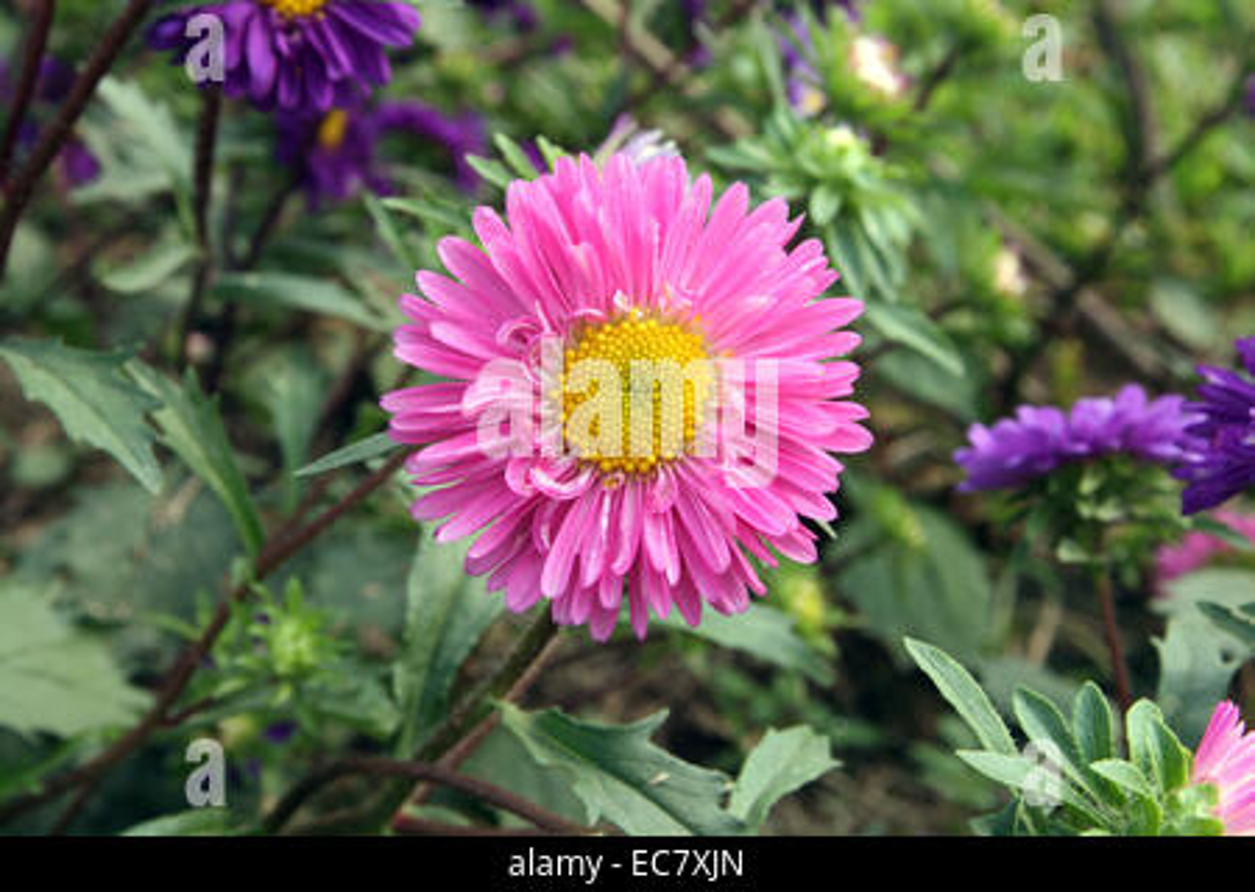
Input: Is the pink aster flower seen at 612,427 small enough across to fit a 2.7 centimetres opening?
Output: no
Input: Looking at the picture, what's the actual width of the yellow disc floret seen at 634,391? (in cm) No need to be exact. Just the number.
Output: 2
Input: How much distance separates the camera from the green leaf seen at 626,773? (in cm) No need to be exact. Just the number.
Output: 27
